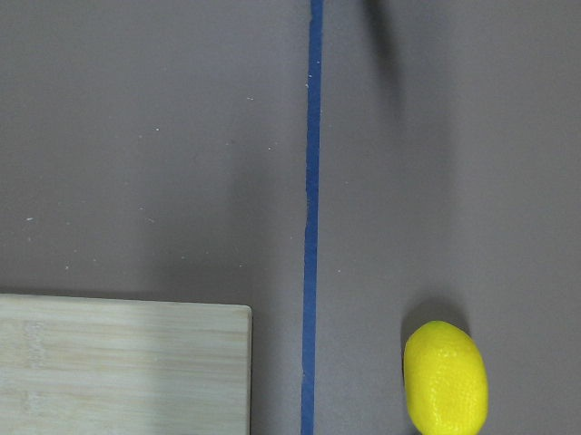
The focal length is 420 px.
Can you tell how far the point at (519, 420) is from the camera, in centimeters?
31.0
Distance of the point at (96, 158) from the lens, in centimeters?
34.1
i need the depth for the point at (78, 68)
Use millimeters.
341
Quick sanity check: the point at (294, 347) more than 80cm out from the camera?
nope
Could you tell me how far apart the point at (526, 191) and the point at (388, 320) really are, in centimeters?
14.0
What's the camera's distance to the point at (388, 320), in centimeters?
31.9
